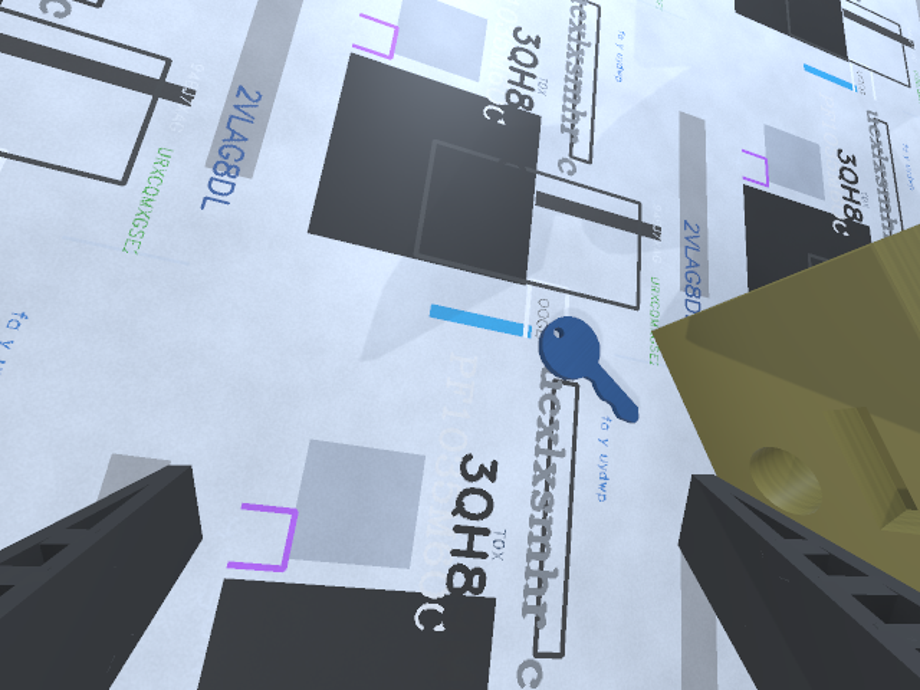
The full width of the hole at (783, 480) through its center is 0.023 metres.
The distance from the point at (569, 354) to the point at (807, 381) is 0.068 metres.
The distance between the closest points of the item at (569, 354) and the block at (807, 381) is 0.021 metres.
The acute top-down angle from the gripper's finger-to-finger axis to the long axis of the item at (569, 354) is 36 deg.
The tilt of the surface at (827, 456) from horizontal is 90 deg.
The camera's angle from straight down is 21 deg.
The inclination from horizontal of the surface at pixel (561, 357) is 0 deg.
